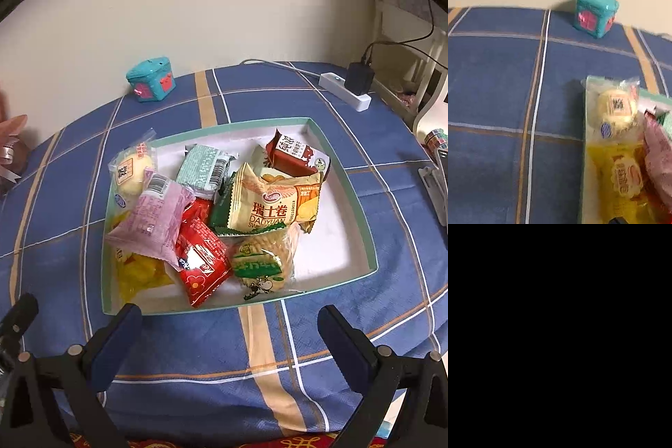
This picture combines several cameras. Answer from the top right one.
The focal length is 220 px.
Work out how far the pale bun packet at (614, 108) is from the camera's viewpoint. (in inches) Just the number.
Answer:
10.1
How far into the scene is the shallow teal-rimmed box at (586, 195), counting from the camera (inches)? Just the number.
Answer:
8.4
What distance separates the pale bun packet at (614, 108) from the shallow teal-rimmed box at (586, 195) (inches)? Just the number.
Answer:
4.2
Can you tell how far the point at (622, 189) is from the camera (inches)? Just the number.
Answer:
7.9
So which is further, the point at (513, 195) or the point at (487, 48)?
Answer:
point at (487, 48)
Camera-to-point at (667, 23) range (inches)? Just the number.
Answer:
21.2
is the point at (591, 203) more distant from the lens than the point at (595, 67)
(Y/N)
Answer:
N
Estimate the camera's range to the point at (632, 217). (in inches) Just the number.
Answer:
7.6
